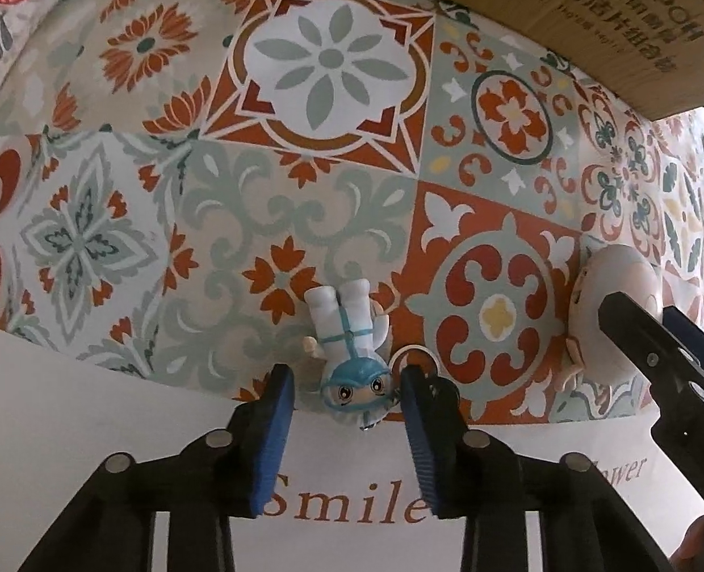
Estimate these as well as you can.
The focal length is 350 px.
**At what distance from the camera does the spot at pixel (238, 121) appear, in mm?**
124 mm

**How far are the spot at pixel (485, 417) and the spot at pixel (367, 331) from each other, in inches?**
3.0 in

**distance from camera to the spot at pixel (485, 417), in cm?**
14.3 cm

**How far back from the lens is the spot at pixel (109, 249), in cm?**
11.6 cm

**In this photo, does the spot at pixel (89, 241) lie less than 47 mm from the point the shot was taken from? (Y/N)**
N

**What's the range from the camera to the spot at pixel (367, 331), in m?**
0.117 m

